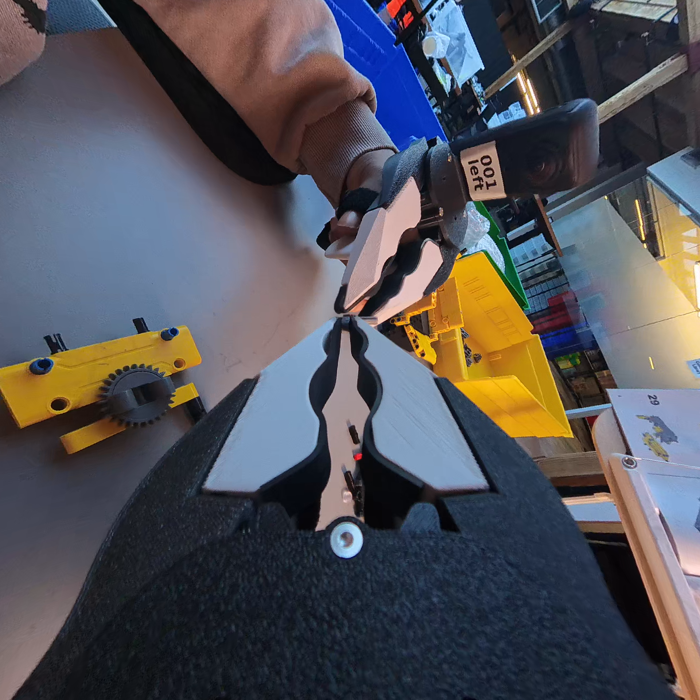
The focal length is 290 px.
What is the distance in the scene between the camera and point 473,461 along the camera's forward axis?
6.9cm

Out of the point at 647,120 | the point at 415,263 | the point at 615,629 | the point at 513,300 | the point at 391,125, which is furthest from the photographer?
the point at 647,120

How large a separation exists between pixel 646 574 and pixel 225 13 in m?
0.55

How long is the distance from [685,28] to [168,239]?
5.98 m

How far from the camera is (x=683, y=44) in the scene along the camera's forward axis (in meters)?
3.34

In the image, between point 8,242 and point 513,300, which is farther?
point 513,300

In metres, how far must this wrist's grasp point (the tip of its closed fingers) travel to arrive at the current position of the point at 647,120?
7.39

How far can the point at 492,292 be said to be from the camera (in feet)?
1.65

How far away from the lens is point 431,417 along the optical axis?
0.266ft

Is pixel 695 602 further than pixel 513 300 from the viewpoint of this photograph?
No

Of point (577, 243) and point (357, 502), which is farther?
point (577, 243)

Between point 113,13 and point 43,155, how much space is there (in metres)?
0.15

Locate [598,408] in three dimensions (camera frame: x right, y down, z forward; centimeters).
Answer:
(272.9, 64.8, 323.1)

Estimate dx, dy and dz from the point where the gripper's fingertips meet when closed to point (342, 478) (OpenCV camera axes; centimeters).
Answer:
(-0.6, 11.5, 7.8)

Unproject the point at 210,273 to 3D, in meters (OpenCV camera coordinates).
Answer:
(-0.097, -0.053, 0.203)

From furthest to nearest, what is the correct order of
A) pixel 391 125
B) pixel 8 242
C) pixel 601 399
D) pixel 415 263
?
pixel 601 399 → pixel 391 125 → pixel 415 263 → pixel 8 242

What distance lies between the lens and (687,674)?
0.734 feet

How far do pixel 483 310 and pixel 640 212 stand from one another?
6174 mm

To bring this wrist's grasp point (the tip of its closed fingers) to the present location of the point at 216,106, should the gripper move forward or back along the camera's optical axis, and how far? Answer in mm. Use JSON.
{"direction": "forward", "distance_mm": 75}

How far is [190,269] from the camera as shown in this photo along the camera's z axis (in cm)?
19.3

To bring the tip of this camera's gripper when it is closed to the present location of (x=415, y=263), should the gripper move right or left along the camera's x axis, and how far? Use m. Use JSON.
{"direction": "right", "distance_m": 0.044}

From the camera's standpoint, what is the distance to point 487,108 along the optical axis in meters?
3.43

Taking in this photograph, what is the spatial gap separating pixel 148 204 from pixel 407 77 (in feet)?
1.89

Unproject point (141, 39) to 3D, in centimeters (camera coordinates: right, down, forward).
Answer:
(-15.0, -22.3, 21.1)

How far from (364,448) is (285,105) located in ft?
0.86

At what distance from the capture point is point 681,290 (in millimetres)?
3830

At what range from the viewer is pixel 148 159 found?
7.74 inches
